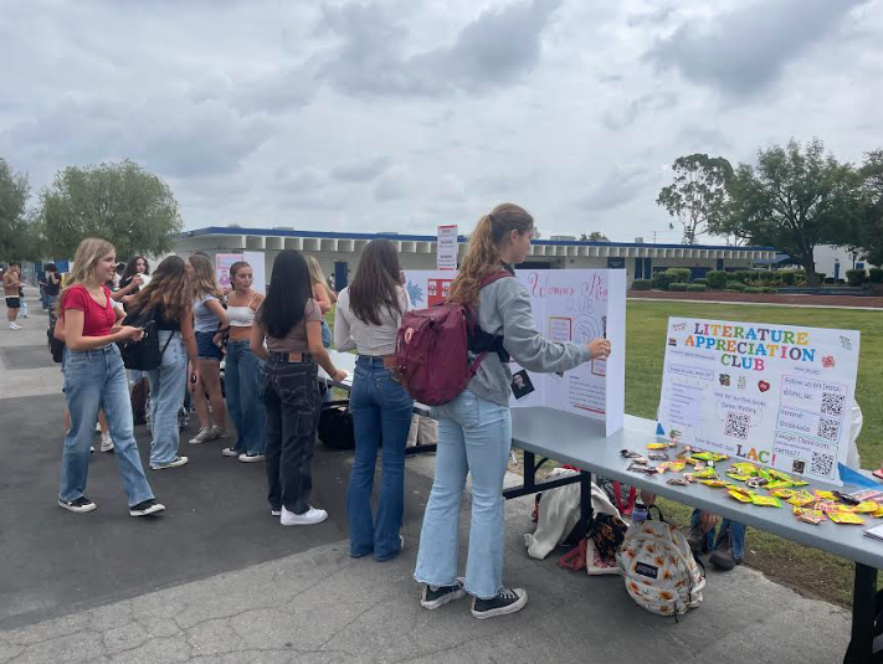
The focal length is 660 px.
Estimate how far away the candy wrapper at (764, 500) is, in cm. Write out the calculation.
Edges: (751, 499), (781, 503)
Actual span ≈ 11.5 cm
Apparent span = √((781 - 751)² + (503 - 499)²) = 30 px
Distance from the camera = focal length · actual span / apparent span = 660 · 11.5 / 30 = 253.0 cm
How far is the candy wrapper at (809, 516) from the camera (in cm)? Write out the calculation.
Edges: (792, 512), (825, 518)
Actual span ≈ 11.8 cm
Apparent span = √((825 - 792)² + (518 - 512)²) = 34 px
Distance from the camera = focal length · actual span / apparent span = 660 · 11.8 / 34 = 229.1 cm
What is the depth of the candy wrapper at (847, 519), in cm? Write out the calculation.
Edges: (828, 517), (863, 519)
Actual span ≈ 12.6 cm
Apparent span = √((863 - 828)² + (519 - 517)²) = 35 px
Distance from the camera = focal length · actual span / apparent span = 660 · 12.6 / 35 = 237.6 cm
